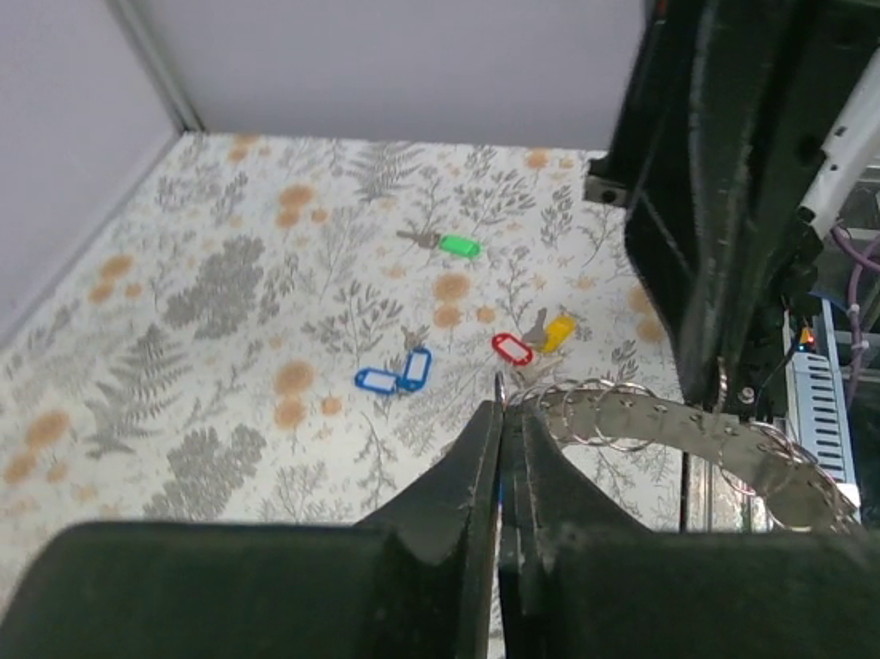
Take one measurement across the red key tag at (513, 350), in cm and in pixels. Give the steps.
Real size ≈ 4.6 cm
Opposite edges: (493, 337), (531, 362)
Apparent size = √((531 - 493)² + (362 - 337)²) = 45 px
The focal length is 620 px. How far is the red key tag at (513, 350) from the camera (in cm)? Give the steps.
Distance from the camera = focal length · real size / apparent size = 620 · 4.6 / 45 = 63.4 cm
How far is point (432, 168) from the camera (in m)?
0.78
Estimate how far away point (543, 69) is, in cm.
75.4
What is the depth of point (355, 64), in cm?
79.6
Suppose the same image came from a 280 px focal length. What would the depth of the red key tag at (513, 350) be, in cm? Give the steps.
Distance from the camera = focal length · real size / apparent size = 280 · 4.6 / 45 = 28.6 cm
